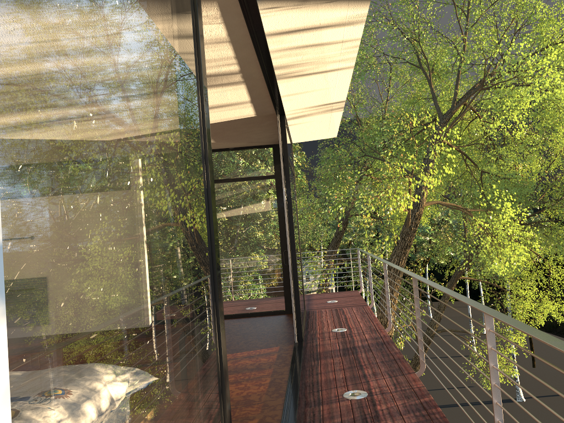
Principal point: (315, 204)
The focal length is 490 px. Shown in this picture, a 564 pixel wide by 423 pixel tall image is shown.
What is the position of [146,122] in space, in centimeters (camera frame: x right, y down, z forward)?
(-24, -12, 69)

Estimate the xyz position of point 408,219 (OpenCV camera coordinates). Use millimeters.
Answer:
(1937, 319, 10156)

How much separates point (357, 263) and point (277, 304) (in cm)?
3631

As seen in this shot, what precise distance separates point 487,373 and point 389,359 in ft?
38.3

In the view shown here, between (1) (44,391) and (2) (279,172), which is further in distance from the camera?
(2) (279,172)

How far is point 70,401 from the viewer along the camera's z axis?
425 mm

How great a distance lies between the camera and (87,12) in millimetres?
523

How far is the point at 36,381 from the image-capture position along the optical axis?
1.24 ft

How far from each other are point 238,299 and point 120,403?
6.71 metres

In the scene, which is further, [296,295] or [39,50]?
[296,295]

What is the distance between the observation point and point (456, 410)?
28.4 meters

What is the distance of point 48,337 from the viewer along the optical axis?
1.31 feet

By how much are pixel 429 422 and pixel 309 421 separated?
74 centimetres

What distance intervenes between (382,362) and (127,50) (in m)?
3.98

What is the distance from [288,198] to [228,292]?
241 centimetres

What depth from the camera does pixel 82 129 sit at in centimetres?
49

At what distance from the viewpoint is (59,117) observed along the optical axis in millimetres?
446

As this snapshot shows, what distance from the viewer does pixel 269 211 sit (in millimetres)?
7138

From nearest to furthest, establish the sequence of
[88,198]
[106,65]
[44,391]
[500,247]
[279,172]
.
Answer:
1. [44,391]
2. [88,198]
3. [106,65]
4. [279,172]
5. [500,247]

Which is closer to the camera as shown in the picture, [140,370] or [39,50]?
[39,50]

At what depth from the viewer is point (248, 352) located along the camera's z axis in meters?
4.99

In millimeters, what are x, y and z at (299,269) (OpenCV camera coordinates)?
(-209, 836, 6273)

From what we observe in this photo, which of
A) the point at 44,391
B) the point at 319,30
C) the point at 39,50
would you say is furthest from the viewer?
the point at 319,30
